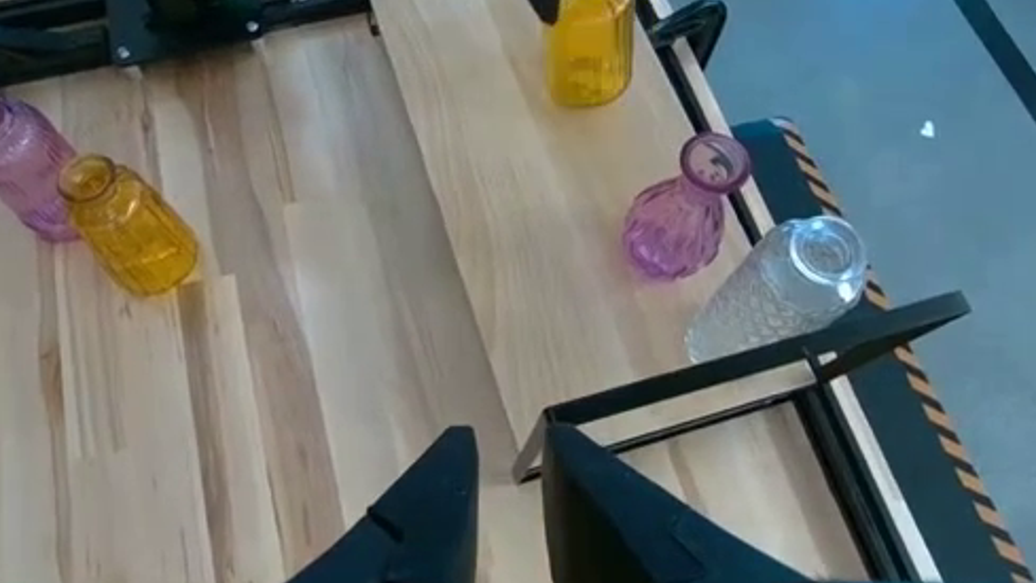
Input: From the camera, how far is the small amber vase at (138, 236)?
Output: From where the picture was taken, the small amber vase at (138, 236) is about 0.453 m away.
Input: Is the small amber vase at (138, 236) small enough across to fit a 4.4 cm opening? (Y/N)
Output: N
